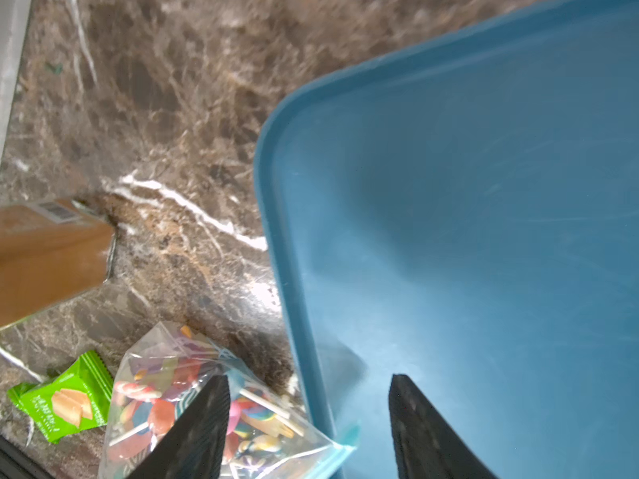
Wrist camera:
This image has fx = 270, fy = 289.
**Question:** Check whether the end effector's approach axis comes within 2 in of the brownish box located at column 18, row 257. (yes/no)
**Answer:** No

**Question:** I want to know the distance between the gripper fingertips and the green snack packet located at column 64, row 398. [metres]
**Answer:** 0.20

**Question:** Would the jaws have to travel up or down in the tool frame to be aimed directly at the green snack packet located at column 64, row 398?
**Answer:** down

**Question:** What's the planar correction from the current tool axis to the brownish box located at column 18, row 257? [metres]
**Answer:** left by 0.12; up by 0.03

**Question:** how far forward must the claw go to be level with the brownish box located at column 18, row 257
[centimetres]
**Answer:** 4

